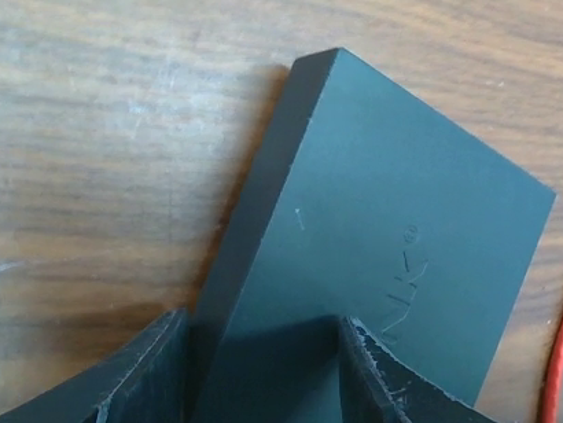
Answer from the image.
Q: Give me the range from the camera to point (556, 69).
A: 211mm.
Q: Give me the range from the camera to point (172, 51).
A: 152mm.
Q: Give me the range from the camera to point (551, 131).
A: 213mm.
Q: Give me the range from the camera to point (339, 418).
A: 152mm.
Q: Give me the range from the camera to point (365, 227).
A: 150mm.
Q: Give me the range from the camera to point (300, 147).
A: 139mm.
